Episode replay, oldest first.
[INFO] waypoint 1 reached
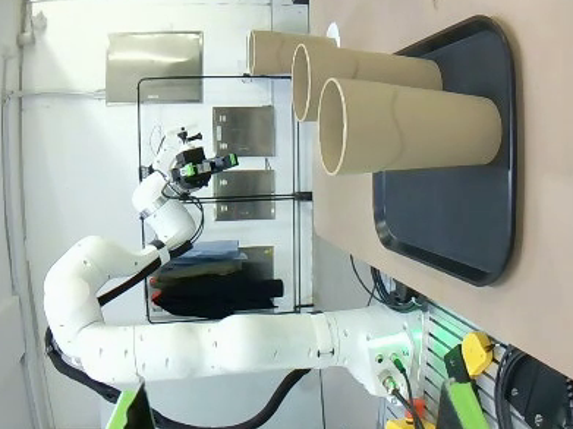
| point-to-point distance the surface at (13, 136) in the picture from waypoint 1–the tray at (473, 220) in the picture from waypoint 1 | 4.07 metres |
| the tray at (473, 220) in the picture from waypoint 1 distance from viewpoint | 0.52 metres |
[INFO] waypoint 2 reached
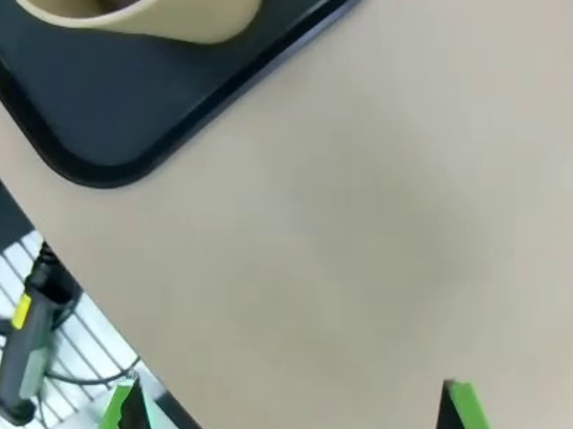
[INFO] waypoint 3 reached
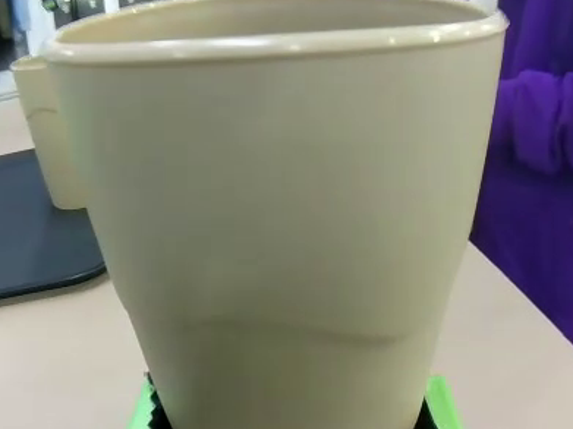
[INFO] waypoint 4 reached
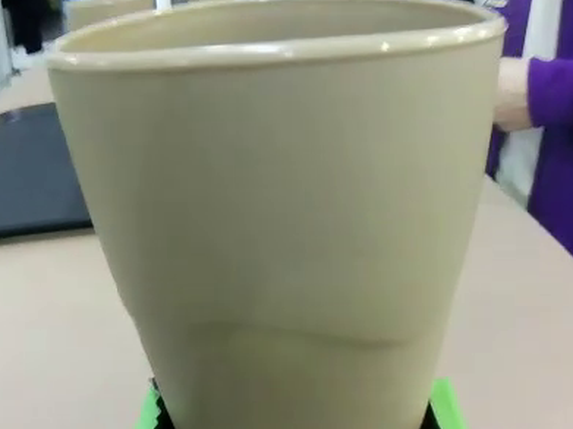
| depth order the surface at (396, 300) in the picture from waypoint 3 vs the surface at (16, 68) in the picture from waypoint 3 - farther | the surface at (16, 68) in the picture from waypoint 3 |
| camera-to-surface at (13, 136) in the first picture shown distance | 3.80 metres |
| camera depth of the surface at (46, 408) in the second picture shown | 0.55 metres |
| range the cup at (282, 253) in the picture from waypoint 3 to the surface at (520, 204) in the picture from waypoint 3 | 0.55 metres |
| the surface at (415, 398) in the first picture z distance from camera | 0.94 metres |
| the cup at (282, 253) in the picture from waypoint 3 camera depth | 0.07 metres |
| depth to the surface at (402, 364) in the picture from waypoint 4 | 0.09 metres |
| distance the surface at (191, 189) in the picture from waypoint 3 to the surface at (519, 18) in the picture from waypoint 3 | 0.59 metres |
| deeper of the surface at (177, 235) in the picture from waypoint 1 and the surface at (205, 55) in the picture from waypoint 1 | the surface at (205, 55) in the picture from waypoint 1 |
